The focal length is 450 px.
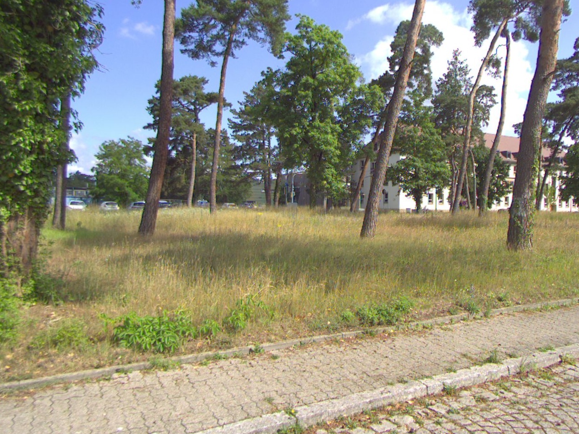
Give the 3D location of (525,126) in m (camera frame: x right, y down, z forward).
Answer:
(5.62, -2.07, 10.37)

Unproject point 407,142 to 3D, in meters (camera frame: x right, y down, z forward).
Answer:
(12.93, -7.75, 48.10)

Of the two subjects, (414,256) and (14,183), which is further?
(414,256)

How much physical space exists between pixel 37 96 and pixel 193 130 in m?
40.0

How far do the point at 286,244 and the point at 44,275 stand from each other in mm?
6045

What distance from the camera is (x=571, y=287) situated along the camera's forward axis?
726cm

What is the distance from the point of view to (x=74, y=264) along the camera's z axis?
7.38 meters

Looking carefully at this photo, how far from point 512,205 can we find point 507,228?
560 millimetres

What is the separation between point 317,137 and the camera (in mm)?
39635

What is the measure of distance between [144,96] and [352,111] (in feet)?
64.9

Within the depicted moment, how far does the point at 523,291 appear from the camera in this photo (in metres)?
6.85

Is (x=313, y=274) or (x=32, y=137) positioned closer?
(x=32, y=137)

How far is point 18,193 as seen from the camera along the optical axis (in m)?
5.26

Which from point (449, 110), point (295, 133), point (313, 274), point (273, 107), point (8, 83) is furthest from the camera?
point (449, 110)

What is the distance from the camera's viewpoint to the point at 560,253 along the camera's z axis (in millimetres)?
9700

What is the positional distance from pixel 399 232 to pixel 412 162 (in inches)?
1267

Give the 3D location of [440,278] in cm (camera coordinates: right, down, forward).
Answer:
(236, 92, 693)

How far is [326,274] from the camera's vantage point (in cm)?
718

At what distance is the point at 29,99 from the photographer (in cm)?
496

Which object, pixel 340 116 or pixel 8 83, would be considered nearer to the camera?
pixel 8 83

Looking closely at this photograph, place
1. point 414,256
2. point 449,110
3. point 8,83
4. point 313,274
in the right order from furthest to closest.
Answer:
point 449,110
point 414,256
point 313,274
point 8,83

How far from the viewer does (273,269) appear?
24.8ft

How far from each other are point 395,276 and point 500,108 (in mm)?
35372
